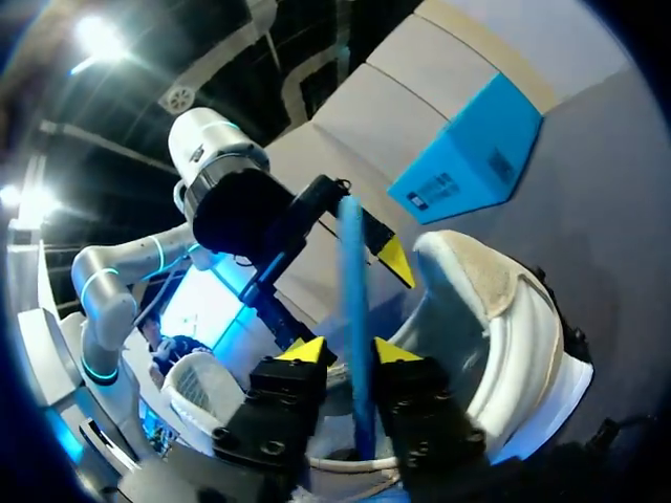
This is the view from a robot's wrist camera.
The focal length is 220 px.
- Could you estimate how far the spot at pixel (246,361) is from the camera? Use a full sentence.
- The spot at pixel (246,361) has a depth from the camera of 5.6 feet.
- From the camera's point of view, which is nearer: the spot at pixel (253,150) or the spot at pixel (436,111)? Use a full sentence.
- Weighing the spot at pixel (253,150) against the spot at pixel (436,111) for camera distance, the nearer is the spot at pixel (253,150).
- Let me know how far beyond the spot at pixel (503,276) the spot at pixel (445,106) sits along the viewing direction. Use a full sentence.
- In this image, the spot at pixel (445,106) is behind the spot at pixel (503,276) by roughly 4.6 feet.
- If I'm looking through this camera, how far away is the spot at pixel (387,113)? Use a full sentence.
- Measured from the camera, the spot at pixel (387,113) is 5.3 feet away.
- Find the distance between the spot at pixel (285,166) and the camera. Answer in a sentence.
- The camera's distance to the spot at pixel (285,166) comes out to 5.2 feet.
